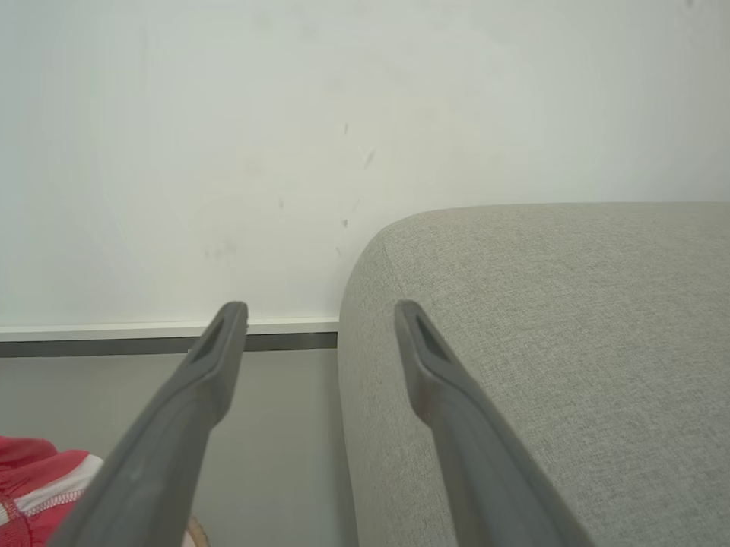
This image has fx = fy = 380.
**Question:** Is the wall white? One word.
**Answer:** Yes

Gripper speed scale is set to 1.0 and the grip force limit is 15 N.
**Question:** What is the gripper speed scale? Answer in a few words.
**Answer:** 1.0

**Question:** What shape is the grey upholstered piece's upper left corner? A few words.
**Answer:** Smoothly rounded

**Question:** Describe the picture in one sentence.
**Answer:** Two grey gripper fingers point toward a white wall with marks on it, with a large grey fabric-covered piece on the right and red and white fabric at the lower left.

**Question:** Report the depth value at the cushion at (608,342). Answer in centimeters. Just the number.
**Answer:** 21.8

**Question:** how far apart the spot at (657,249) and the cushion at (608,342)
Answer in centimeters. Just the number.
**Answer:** 14.1

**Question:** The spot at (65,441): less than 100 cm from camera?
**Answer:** yes

